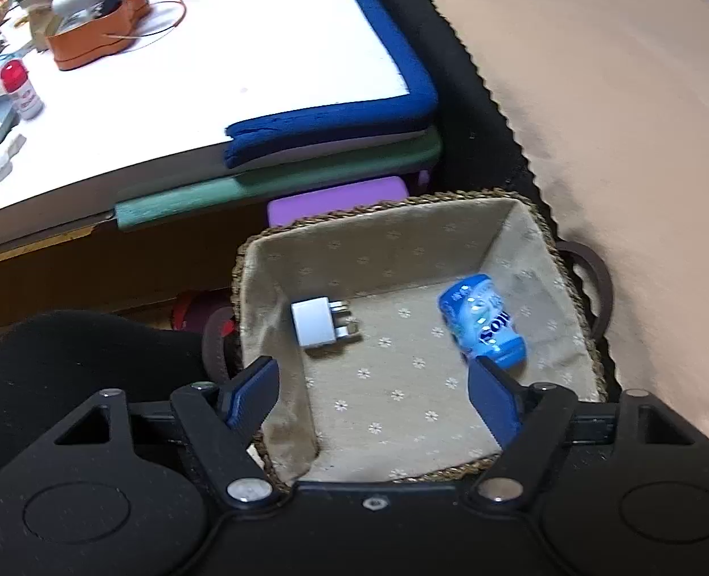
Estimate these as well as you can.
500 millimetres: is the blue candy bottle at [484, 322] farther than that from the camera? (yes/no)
No
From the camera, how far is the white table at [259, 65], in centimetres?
Roughly 41.0 centimetres.
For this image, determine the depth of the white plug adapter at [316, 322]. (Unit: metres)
The depth is 0.315 metres.
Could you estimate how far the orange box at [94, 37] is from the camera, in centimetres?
It's about 40.0 centimetres away.
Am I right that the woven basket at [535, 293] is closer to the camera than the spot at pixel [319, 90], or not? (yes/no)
Yes
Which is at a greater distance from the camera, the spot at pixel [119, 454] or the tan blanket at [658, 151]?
That would be the tan blanket at [658, 151].
